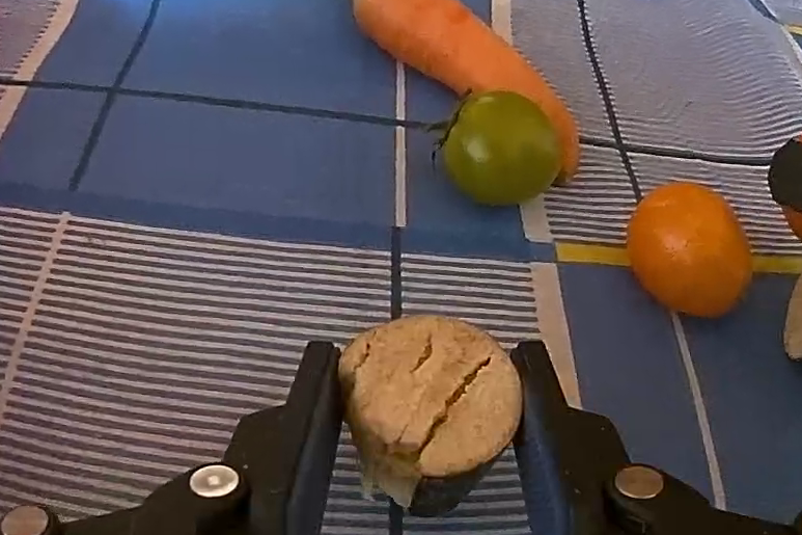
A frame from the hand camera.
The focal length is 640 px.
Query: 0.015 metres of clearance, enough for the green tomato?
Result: no
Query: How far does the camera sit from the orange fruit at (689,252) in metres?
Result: 0.158 metres
